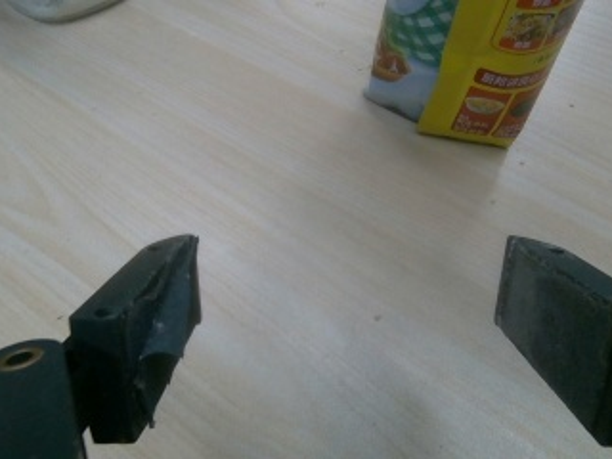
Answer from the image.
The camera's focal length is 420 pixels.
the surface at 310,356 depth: 5.5 inches
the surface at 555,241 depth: 6.5 inches
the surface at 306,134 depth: 7.7 inches
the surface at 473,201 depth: 6.9 inches
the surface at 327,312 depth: 5.8 inches
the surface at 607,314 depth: 2.7 inches
